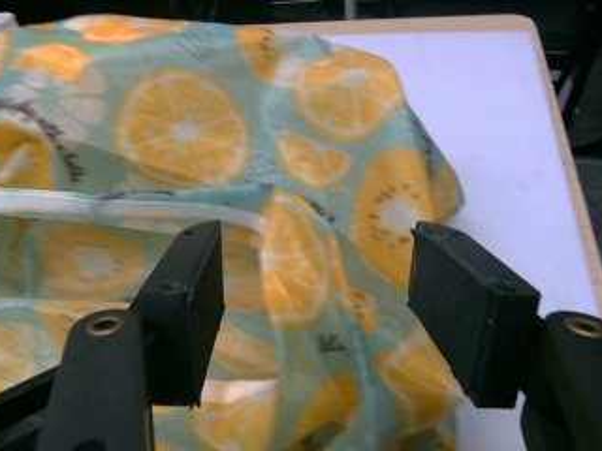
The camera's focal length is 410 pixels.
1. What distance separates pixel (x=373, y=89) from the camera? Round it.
0.16 m.
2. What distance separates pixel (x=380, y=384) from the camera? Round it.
0.12 m.
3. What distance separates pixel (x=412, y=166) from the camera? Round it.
0.14 m.
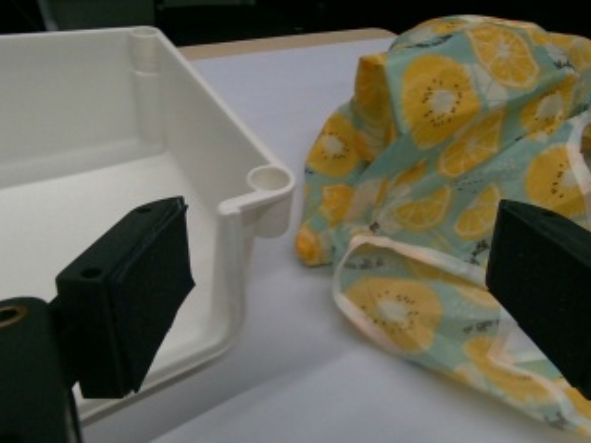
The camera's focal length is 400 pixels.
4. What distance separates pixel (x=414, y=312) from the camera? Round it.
0.19 m.
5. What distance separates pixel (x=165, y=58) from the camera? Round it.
0.26 m.
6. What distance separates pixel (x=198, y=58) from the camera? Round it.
0.46 m.
